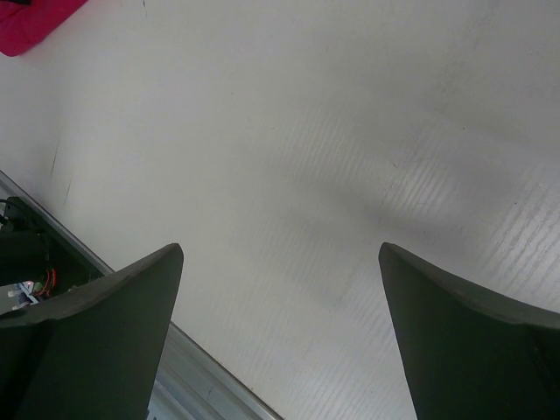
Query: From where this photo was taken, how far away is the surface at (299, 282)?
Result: 0.268 meters or so.
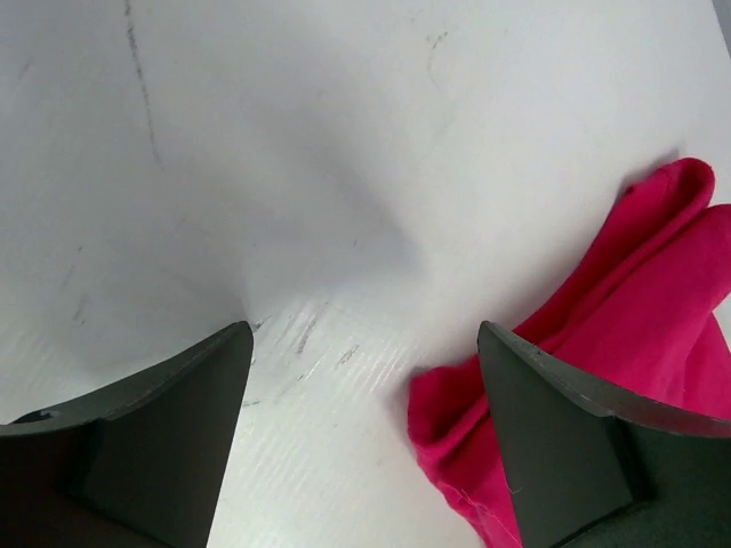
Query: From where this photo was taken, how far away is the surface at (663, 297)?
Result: 0.193 meters or so.
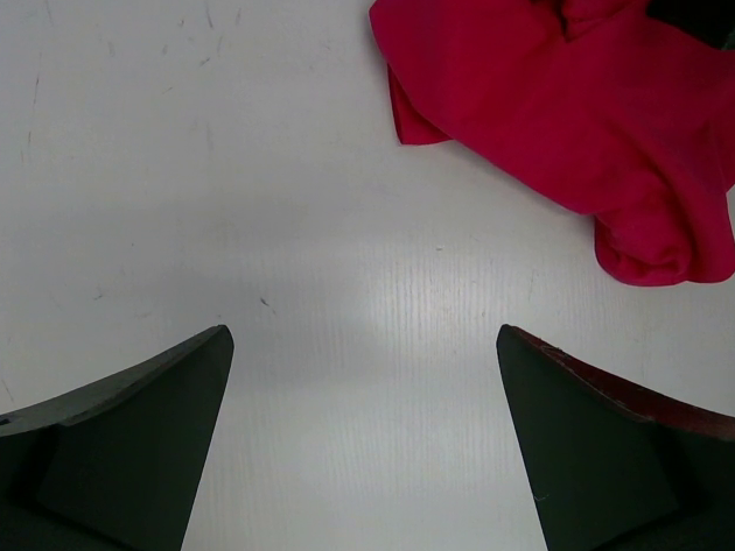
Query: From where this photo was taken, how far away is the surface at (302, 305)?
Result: 0.330 meters or so.
